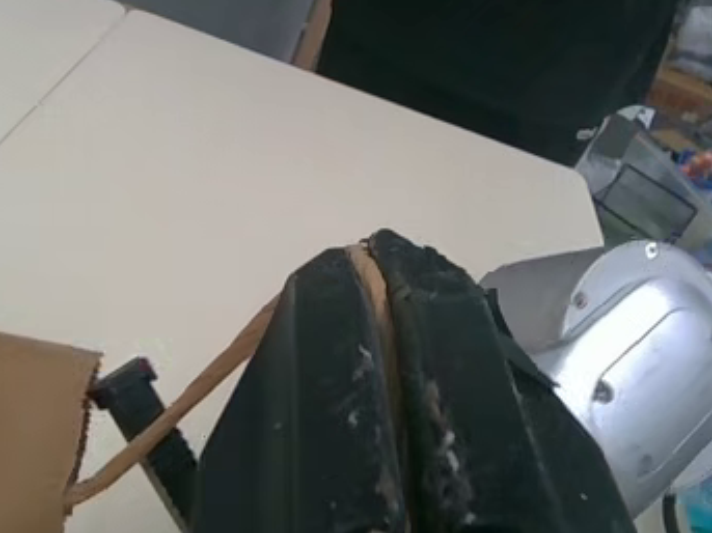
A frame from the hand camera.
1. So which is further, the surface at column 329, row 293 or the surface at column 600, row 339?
the surface at column 600, row 339
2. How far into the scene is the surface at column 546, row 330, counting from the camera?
around 19.8 cm
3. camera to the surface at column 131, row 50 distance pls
around 54.8 cm
